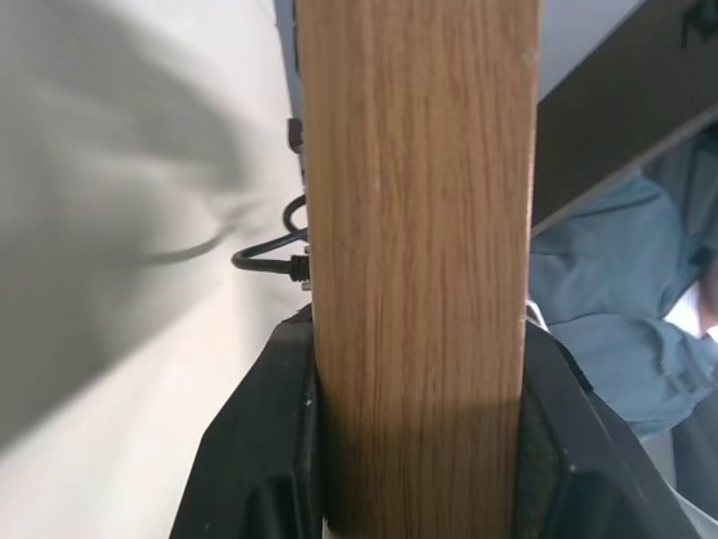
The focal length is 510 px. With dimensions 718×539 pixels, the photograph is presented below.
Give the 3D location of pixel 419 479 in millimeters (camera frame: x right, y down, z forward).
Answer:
(8, 28, 68)

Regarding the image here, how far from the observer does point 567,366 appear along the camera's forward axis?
0.234ft

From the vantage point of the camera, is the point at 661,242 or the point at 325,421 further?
the point at 661,242

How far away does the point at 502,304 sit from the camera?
2.56 inches

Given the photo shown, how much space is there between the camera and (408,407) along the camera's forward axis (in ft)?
0.217

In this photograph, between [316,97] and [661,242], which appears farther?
[661,242]

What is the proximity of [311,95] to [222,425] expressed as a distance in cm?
4.4

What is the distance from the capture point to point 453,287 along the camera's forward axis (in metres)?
0.065

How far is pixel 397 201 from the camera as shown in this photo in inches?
2.50

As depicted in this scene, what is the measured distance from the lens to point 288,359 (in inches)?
2.92

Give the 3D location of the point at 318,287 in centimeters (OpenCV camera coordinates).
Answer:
(-0.6, 0.2, 6.9)

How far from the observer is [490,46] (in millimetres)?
62

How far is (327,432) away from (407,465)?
0.012 metres

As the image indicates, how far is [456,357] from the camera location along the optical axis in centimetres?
6.5

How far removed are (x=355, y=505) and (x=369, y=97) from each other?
0.055 metres

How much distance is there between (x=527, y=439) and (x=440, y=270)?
0.025 meters

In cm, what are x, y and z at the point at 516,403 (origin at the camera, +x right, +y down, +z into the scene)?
(2.1, 1.8, 6.7)

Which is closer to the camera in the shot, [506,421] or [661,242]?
[506,421]

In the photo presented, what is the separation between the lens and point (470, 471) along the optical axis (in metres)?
0.067
